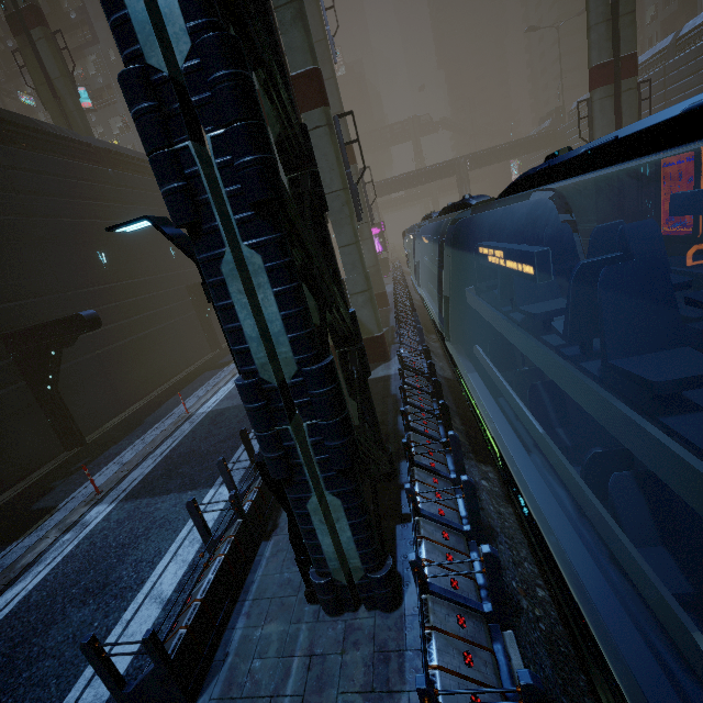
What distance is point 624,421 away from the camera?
2055 mm

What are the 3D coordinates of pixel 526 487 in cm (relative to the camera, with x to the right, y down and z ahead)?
(195, 151, 390)

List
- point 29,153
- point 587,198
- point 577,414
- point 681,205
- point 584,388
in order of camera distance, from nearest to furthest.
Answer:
point 584,388, point 681,205, point 577,414, point 29,153, point 587,198

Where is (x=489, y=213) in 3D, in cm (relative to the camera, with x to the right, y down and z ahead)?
(274, -274, 698)

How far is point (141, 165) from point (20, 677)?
2605 centimetres

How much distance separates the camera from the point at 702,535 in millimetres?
3398

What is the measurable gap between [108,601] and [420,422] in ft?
22.4

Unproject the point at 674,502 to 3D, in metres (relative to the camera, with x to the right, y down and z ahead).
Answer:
(3.49, 1.63, 3.79)

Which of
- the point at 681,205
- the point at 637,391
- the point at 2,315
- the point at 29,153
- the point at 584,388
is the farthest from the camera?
the point at 29,153

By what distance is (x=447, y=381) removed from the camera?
12.6 meters

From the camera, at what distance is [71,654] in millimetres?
5477

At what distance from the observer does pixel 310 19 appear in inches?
757

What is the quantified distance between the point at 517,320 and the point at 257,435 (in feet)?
12.5

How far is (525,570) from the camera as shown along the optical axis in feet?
18.4

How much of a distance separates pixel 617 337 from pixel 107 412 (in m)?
19.3

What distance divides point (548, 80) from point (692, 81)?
62505 mm

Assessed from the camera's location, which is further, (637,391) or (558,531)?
(558,531)

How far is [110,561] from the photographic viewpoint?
724cm

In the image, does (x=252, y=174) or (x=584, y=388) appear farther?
(x=252, y=174)

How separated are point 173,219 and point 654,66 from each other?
46685 mm

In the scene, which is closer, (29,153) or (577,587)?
(577,587)

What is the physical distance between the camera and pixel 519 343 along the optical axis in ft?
12.4

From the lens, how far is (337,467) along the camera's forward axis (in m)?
4.12
